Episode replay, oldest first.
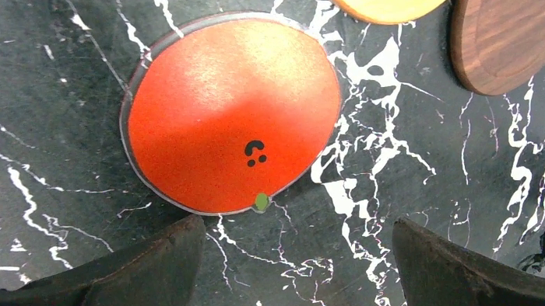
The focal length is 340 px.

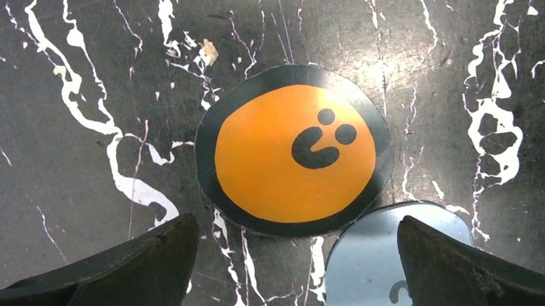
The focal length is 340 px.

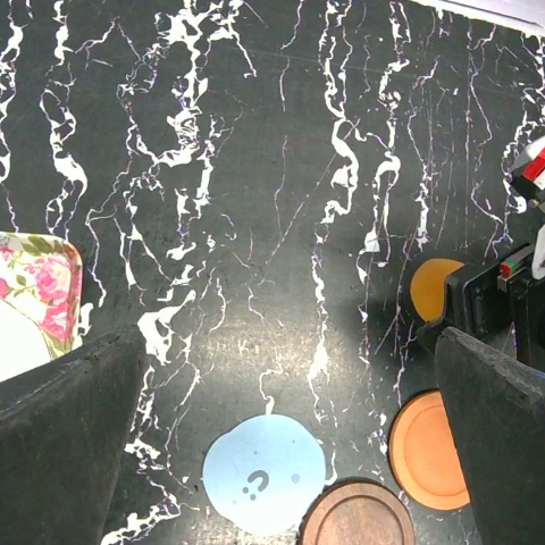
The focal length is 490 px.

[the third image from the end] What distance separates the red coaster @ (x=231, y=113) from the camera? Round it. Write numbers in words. Thirteen centimetres.
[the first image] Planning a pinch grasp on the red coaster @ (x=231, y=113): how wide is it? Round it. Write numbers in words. Nine centimetres.
